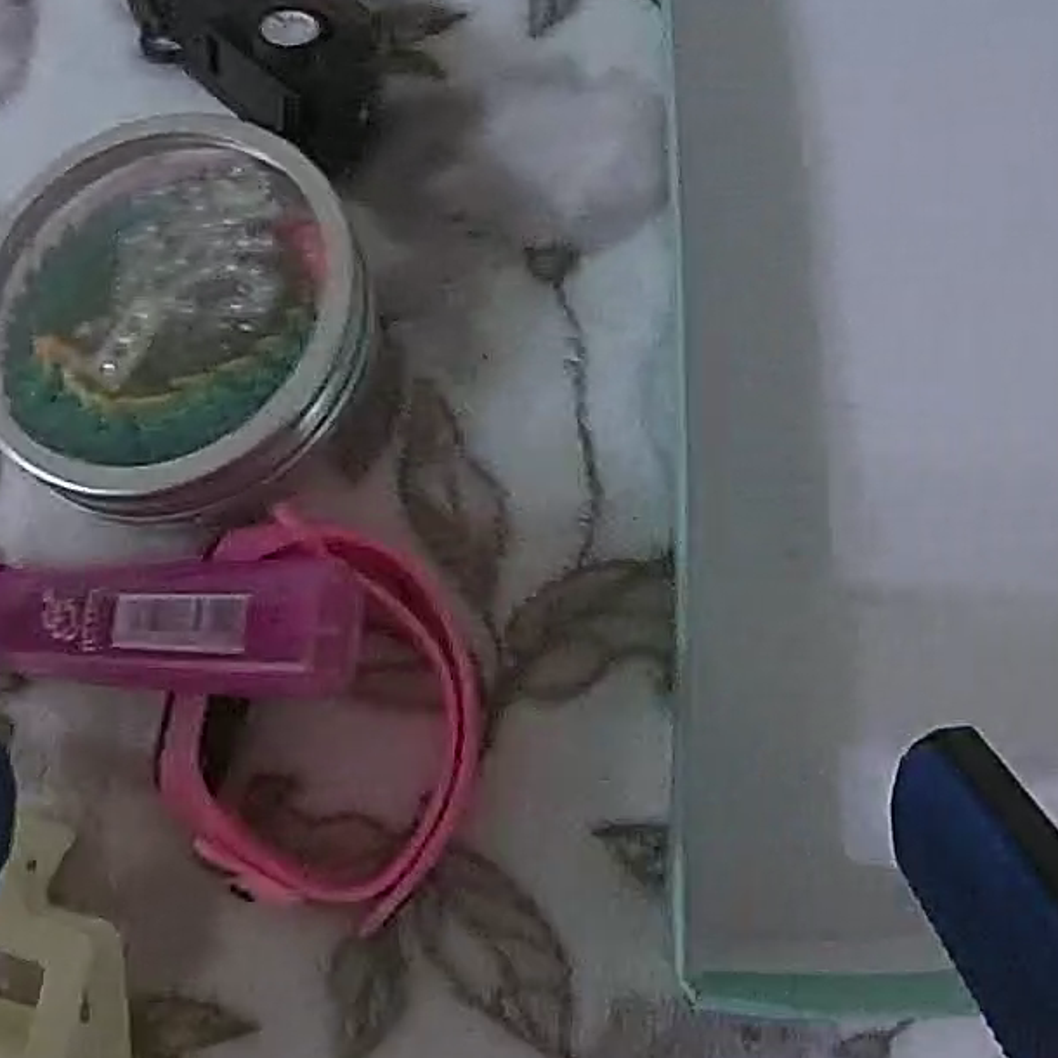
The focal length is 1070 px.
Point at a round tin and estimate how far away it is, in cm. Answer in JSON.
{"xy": [198, 224], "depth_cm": 17.5}
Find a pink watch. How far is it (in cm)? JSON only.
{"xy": [198, 732], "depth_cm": 15.9}
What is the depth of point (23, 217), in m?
0.17
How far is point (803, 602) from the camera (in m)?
0.17
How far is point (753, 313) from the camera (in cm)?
18.6
